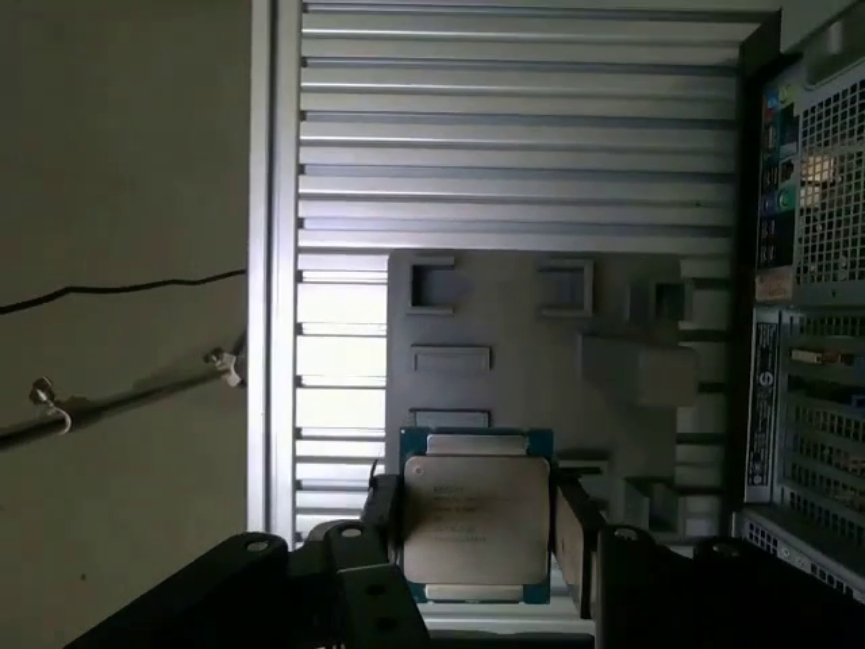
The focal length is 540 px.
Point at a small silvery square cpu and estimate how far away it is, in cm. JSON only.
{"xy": [476, 513], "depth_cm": 15.6}
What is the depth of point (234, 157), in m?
1.211
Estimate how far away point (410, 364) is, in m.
0.389
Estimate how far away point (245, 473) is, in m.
1.240
